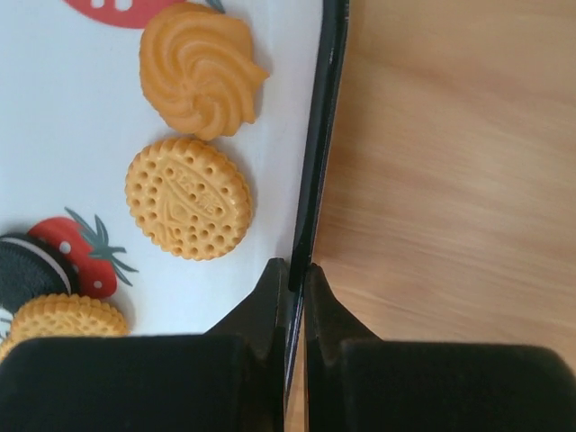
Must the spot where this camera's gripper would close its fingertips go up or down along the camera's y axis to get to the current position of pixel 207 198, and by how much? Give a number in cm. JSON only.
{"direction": "up", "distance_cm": 2.6}

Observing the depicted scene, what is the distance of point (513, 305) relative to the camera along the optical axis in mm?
149

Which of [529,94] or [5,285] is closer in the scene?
[529,94]

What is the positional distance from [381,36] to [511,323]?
122 millimetres

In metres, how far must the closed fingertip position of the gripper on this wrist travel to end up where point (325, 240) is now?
0.016

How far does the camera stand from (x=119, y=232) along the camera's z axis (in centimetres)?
15.6

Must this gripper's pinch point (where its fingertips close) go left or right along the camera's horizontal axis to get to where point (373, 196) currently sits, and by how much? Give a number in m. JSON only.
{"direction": "right", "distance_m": 0.028}

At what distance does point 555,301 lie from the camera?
0.472ft

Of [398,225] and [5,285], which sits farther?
[5,285]

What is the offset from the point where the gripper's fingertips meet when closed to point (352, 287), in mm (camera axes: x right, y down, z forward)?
(23, 10, 12)

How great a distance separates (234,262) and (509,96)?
0.112 metres

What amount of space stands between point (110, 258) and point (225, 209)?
6.1 cm

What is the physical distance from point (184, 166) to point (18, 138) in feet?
0.215

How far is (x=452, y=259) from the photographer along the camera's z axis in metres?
0.145

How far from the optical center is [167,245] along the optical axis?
14.8cm

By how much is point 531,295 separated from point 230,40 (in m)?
0.141

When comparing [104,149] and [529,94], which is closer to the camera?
[529,94]

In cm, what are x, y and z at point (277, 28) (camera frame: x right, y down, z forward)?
(-0.3, -5.6, 11.6)

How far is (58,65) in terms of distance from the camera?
129 mm

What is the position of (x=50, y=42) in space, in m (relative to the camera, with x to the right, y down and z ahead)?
(-0.076, -0.055, 0.125)

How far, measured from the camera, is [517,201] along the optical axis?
129 mm

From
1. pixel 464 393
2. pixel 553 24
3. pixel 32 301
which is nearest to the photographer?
pixel 464 393

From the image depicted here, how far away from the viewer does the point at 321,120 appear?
125 millimetres

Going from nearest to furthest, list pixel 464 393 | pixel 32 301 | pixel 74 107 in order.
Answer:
pixel 464 393 → pixel 74 107 → pixel 32 301

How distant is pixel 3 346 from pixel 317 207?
6.13 inches

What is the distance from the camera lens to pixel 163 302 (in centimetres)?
17.0

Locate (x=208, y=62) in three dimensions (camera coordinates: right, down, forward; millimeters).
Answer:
(-24, -46, 117)
